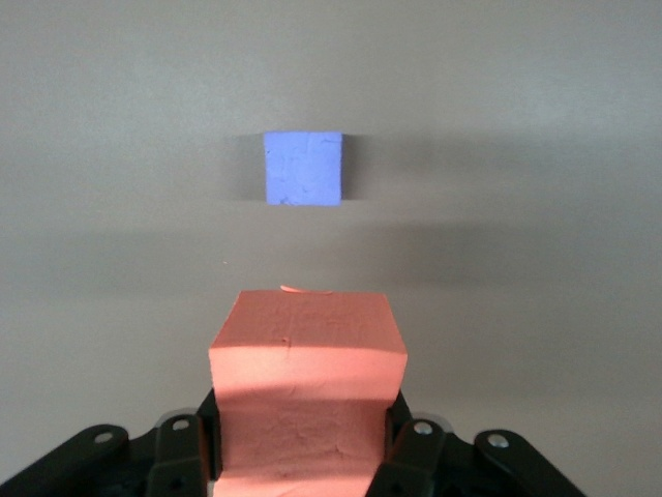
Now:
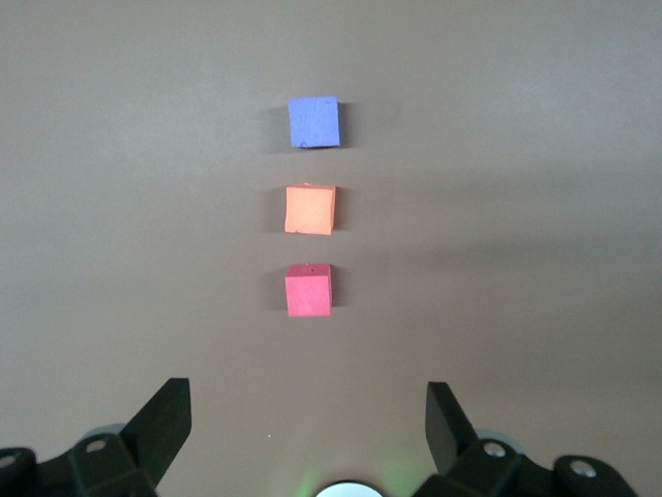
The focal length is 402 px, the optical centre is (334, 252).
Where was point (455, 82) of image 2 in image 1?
[514, 116]
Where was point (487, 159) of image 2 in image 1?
[546, 228]
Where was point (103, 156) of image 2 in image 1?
out of view
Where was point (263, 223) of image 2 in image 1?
[223, 293]
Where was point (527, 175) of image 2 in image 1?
[596, 252]
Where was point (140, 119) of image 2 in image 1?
[41, 136]
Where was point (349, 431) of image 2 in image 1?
out of view
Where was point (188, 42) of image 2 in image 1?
[115, 25]
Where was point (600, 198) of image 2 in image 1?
out of view
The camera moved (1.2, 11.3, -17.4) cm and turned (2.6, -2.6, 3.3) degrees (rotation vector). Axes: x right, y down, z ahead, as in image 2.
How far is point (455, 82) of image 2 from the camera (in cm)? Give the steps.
Same point in image 1: (514, 116)
Lens distortion: small
Without the rotation = (514, 116) rotated by (-2.6, 2.6, -3.3) degrees = (526, 123)
Disparity in x = 526 - 455 = 71 px
Pixels from centre = 526 - 334 = 192 px
Depth = (focal length * move right - pixels from centre * move ahead) / disparity = (402 * 1.2 - 192 * (-17.4)) / 71 = (482.4 - (-3340.8)) / 71 = 3823.2 / 71 = 53.8 cm
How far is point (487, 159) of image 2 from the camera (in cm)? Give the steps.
Same point in image 1: (546, 228)
Lens distortion: small
Without the rotation = (546, 228) rotated by (-2.6, 2.6, -3.3) degrees = (568, 233)
Disparity in x = 568 - 487 = 81 px
Pixels from centre = 568 - 334 = 234 px
Depth = (focal length * move right - pixels from centre * move ahead) / disparity = (402 * 1.2 - 234 * (-17.4)) / 81 = (482.4 - (-4071.6)) / 81 = 4554 / 81 = 56.2 cm
